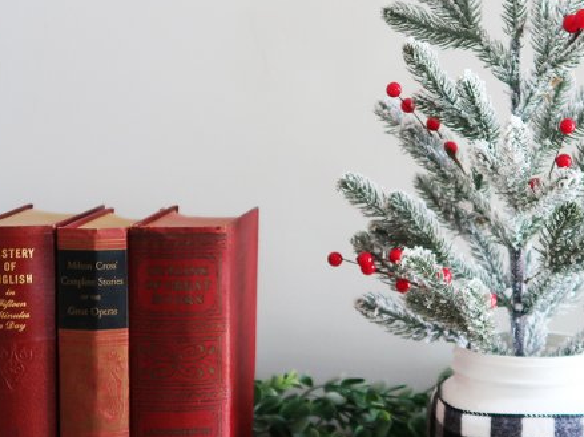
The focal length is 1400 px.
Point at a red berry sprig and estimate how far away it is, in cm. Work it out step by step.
Location: (387, 267)
Edge pixels: (327, 255), (494, 294)
Apparent span = √((494 − 327)² + (294 − 255)²) = 171 px
Real span ≈ 10.8 cm
Depth = focal length × real span ÷ apparent span = 1400 × 10.8 ÷ 171 = 88.4 cm
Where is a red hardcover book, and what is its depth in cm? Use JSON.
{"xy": [190, 388], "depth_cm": 88.5}
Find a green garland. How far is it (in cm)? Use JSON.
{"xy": [402, 429], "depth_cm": 108.3}
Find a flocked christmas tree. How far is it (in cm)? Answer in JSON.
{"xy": [524, 158], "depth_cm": 85.2}
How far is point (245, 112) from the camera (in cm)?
115.0
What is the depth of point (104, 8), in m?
1.141
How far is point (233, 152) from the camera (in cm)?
115.5
